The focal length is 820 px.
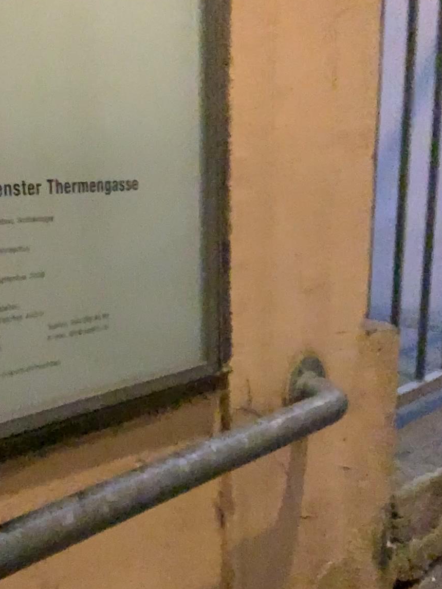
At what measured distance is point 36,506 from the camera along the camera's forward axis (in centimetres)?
74

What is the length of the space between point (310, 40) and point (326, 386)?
0.44 metres

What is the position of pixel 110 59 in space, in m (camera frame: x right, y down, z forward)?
(-0.10, -0.22, 0.79)

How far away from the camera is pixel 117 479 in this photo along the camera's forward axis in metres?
0.75

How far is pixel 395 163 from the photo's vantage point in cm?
272

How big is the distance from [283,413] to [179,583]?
24 cm

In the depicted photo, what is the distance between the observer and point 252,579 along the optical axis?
1.08m

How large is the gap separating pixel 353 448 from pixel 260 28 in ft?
2.08

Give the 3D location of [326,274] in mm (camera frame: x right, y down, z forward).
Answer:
(143, -26, 1133)

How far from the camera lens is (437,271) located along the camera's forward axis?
2612 millimetres

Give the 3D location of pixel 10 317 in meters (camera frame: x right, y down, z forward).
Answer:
(-0.19, 0.02, 0.74)

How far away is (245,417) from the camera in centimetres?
101

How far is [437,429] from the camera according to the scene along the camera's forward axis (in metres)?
1.72

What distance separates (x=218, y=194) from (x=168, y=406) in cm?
25

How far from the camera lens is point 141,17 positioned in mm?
810

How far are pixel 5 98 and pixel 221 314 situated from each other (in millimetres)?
367

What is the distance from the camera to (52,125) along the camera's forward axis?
74 cm
